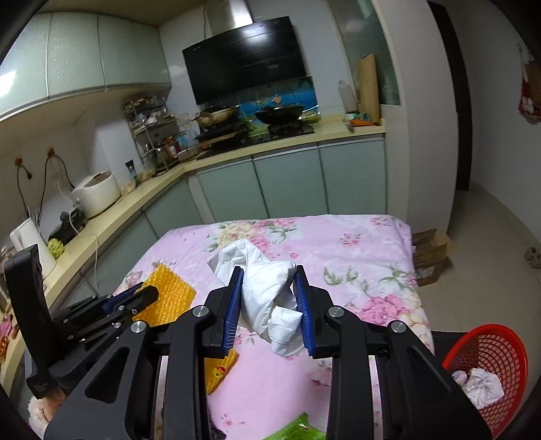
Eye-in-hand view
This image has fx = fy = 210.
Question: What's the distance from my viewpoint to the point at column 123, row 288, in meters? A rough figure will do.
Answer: Around 0.42m

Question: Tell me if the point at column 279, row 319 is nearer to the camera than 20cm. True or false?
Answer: True

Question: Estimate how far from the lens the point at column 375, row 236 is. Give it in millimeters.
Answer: Around 382mm

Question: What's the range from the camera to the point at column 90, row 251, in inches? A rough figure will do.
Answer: Around 20in

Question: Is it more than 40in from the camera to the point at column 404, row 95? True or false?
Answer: False

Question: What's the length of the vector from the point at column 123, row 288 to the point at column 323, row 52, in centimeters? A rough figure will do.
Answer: Around 178cm

